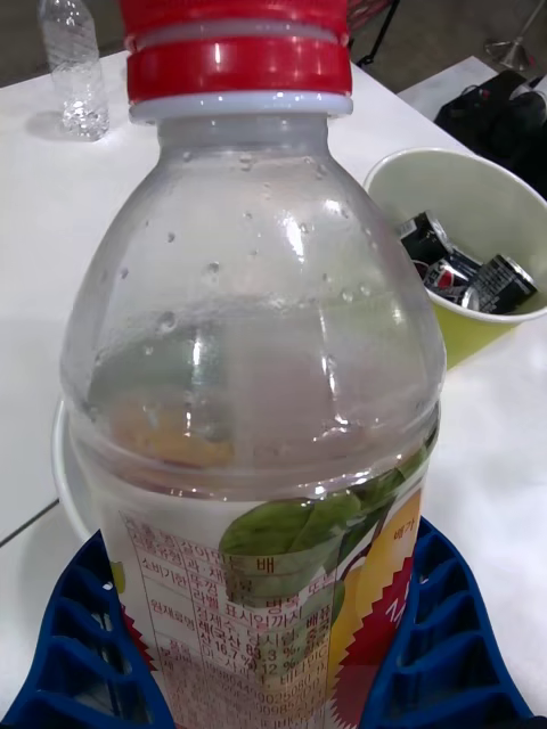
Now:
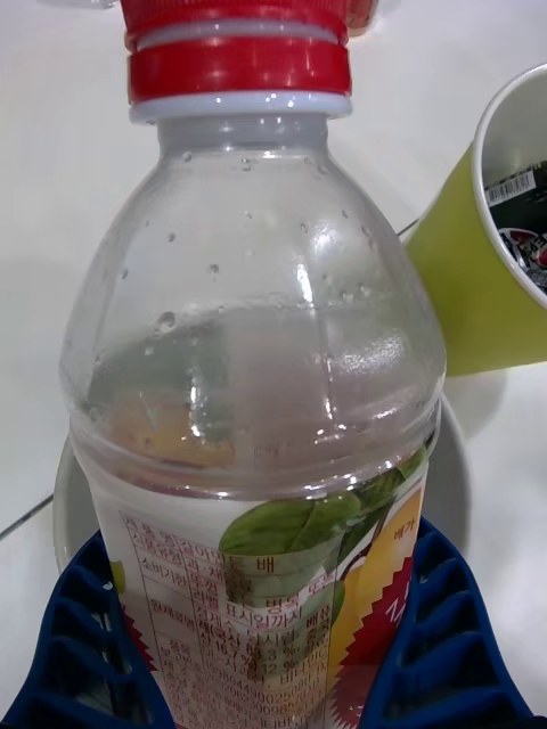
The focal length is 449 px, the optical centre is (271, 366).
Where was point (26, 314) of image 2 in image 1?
[18, 362]
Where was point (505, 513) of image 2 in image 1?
[454, 515]
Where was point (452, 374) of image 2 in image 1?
hidden
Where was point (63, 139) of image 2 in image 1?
[55, 230]
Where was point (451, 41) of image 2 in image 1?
[361, 158]
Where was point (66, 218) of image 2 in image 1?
[56, 287]
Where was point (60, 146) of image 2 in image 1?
[53, 235]
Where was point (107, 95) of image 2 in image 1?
[93, 198]
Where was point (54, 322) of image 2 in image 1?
[42, 368]
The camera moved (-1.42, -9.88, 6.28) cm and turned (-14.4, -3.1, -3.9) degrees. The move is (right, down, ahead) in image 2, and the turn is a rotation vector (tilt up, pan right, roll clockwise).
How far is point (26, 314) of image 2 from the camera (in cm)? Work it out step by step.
Same point in image 1: (18, 362)
Lens distortion: small
Corrected for the turn = (18, 362) rotated by (14.4, 3.1, 3.9) degrees = (45, 231)
Disparity in y = 231 - 314 = -83 px
Pixels from centre = 231 - 366 = -135 px
Depth = (focal length * move down - pixels from centre * move ahead) / disparity = (449 * (-9.88) - (-135) * 6.28) / (-83) = (-4436.12 - (-847.8)) / (-83) = -3588.32 / (-83) = 43.2 cm
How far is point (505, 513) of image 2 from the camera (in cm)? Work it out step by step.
Same point in image 1: (454, 515)
Lens distortion: small
Corrected for the turn = (454, 515) rotated by (14.4, 3.1, 3.9) degrees = (466, 411)
Disparity in y = 411 - 513 = -102 px
Pixels from centre = 411 - 366 = 45 px
Depth = (focal length * move down - pixels from centre * move ahead) / disparity = (449 * (-9.88) - 45 * 6.28) / (-102) = (-4436.12 - 282.6) / (-102) = -4718.72 / (-102) = 46.3 cm
